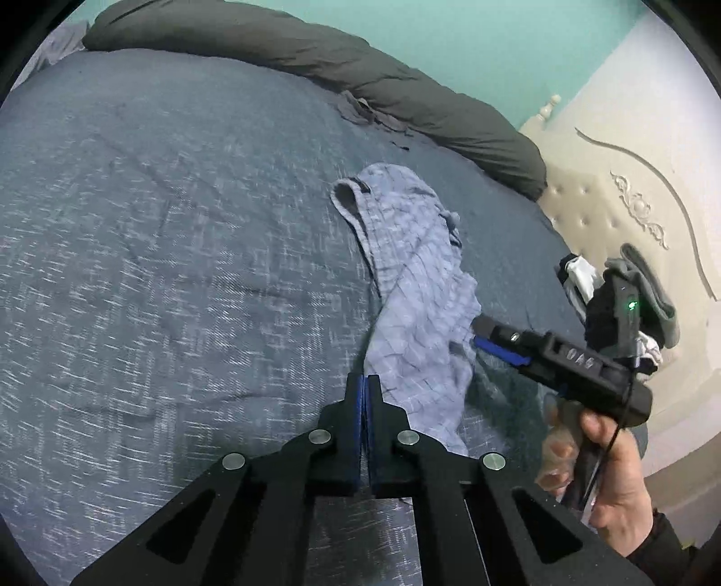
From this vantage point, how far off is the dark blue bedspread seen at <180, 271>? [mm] 152 mm
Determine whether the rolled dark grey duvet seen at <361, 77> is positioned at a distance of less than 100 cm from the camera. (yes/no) yes
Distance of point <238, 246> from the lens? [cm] 18.7 cm
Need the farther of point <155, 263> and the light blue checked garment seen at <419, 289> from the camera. the light blue checked garment seen at <419, 289>
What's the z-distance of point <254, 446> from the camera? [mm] 128 mm
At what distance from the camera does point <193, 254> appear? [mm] 163 mm
